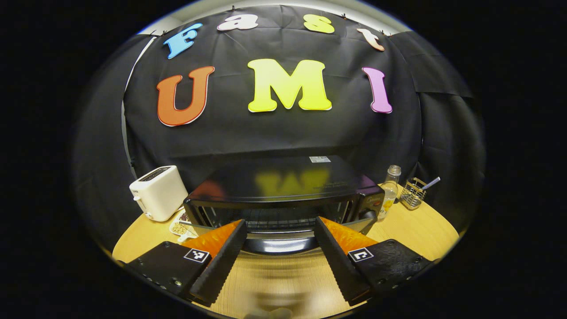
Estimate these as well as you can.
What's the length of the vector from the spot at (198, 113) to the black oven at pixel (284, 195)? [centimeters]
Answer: 49.8
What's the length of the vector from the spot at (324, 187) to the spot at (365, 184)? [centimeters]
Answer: 7.3
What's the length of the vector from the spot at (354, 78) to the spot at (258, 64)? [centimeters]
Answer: 43.2
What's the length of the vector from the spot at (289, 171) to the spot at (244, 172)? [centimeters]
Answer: 8.9
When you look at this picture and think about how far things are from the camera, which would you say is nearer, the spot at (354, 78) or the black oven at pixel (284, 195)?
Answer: black oven at pixel (284, 195)
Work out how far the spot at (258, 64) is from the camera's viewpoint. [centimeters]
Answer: 44.0
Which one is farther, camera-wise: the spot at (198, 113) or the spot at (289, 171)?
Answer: spot at (198, 113)
